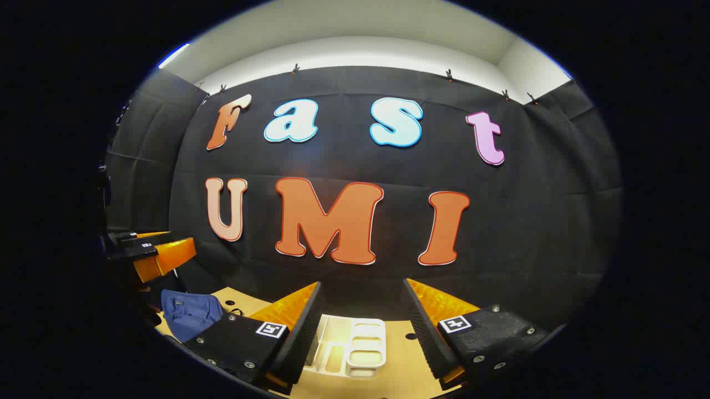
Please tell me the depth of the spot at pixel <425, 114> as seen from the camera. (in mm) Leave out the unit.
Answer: 546
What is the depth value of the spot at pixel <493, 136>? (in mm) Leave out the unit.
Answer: 514
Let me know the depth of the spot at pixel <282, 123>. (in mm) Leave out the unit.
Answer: 582
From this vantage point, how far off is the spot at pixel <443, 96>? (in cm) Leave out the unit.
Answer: 54.4
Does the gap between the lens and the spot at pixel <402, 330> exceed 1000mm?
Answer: No.
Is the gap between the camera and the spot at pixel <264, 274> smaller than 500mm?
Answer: No.
